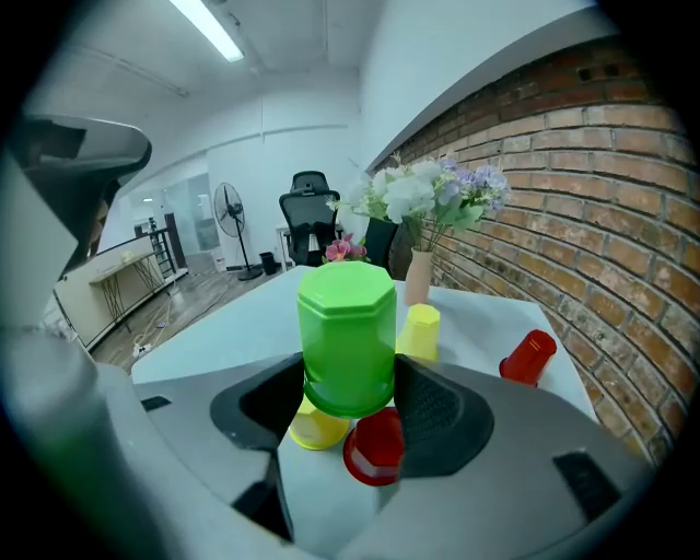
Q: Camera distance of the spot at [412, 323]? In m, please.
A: 0.213 metres
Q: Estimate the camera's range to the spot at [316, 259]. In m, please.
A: 1.519 metres
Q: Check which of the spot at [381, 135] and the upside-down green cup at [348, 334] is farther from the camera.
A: the spot at [381, 135]
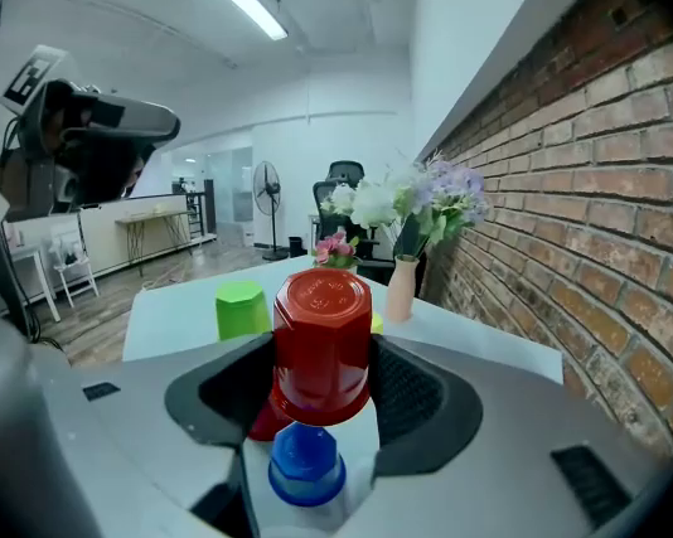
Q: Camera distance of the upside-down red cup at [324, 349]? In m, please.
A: 0.080 metres
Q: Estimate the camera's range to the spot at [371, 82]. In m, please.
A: 1.844 metres
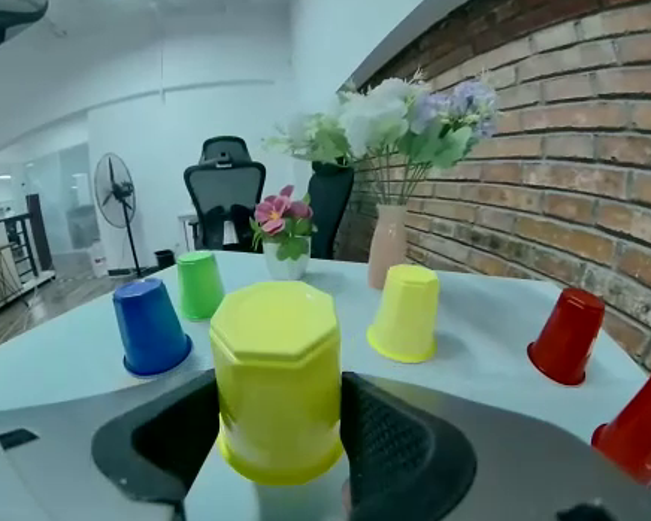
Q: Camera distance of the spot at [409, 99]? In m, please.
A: 0.229 metres
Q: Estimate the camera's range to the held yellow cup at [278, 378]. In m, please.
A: 0.064 metres
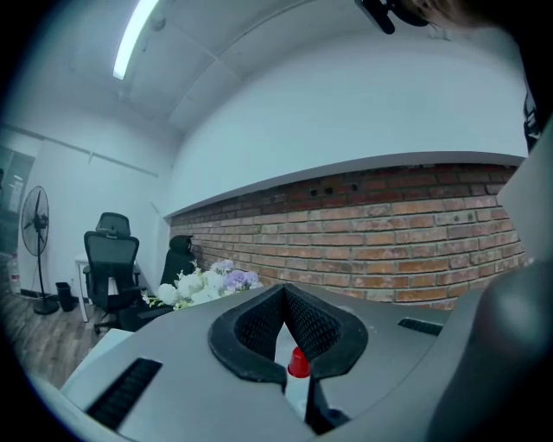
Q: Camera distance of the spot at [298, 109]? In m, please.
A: 0.601 metres
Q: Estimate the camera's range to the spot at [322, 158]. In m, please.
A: 0.488 metres
